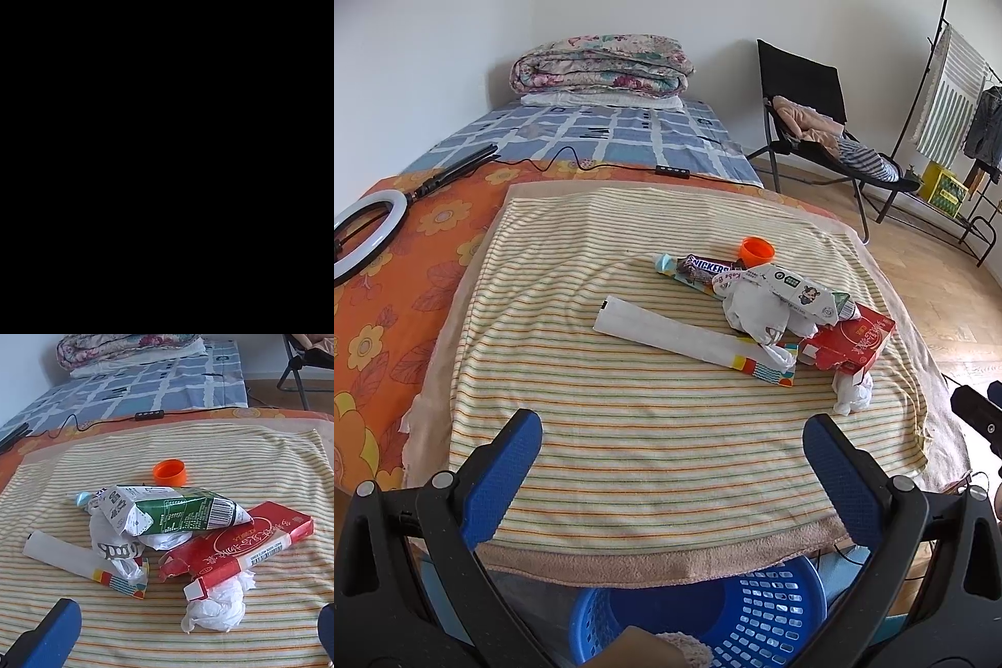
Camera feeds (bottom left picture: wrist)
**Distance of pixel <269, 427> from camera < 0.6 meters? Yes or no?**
Yes

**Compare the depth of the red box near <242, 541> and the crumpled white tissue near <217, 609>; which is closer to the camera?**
The crumpled white tissue

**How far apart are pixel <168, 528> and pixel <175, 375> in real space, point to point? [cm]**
~89.0 centimeters

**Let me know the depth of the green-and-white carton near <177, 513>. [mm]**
~268 millimeters

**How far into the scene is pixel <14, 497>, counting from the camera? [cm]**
~49.3 centimeters

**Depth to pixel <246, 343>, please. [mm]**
~1580 millimeters

